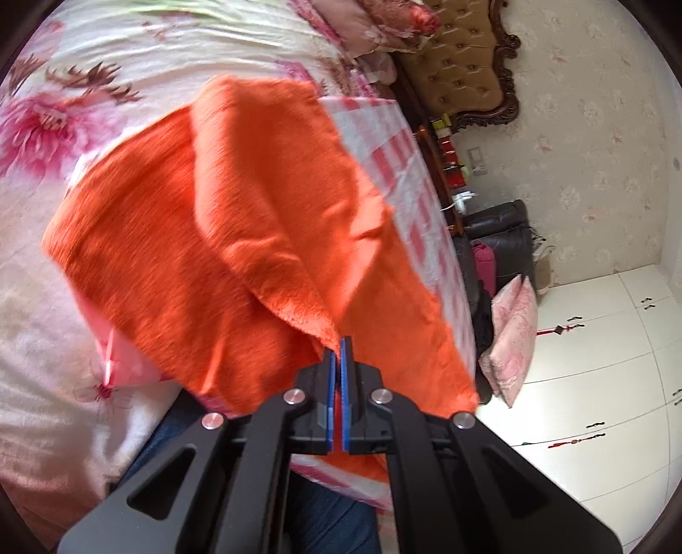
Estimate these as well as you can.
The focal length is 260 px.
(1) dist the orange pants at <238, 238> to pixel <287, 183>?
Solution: About 6.3cm.
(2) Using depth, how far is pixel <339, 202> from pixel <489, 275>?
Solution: Estimated: 138.5cm.
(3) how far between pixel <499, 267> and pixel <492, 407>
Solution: Just about 88.9cm.
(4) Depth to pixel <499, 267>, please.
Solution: Roughly 135.8cm.
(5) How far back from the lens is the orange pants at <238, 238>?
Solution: 10.0cm from the camera.
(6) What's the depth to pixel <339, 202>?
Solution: That's 18.4cm.
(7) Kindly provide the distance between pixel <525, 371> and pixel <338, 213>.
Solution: My estimate is 161.8cm.
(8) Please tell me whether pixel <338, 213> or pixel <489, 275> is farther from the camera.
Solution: Pixel <489, 275> lies farther out.
